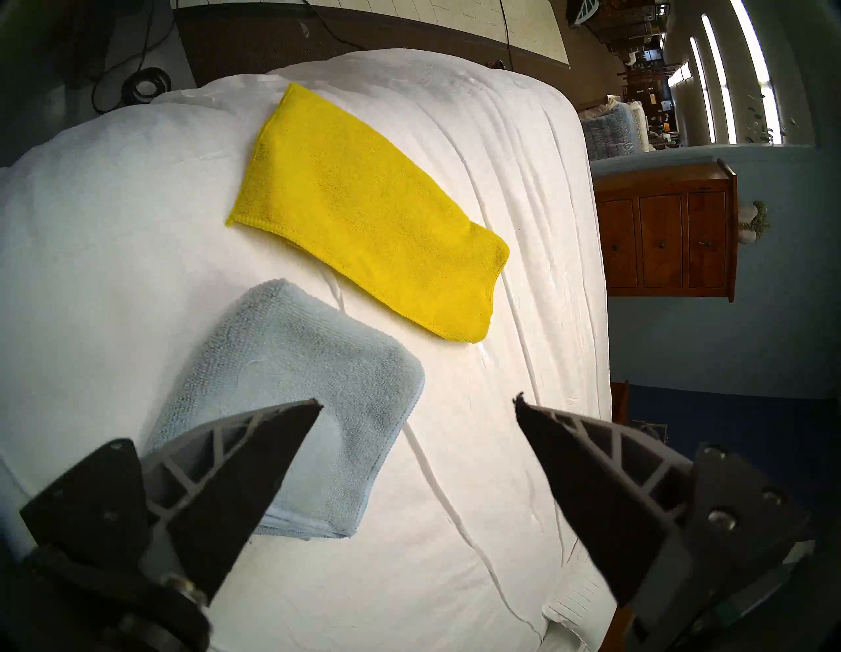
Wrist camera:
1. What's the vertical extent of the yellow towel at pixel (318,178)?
1.7 centimetres
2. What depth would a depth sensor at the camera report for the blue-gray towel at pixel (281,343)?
16.5 centimetres
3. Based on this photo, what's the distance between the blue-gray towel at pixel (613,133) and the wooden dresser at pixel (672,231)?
202.7 centimetres
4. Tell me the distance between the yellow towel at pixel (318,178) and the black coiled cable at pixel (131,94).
76.4 centimetres
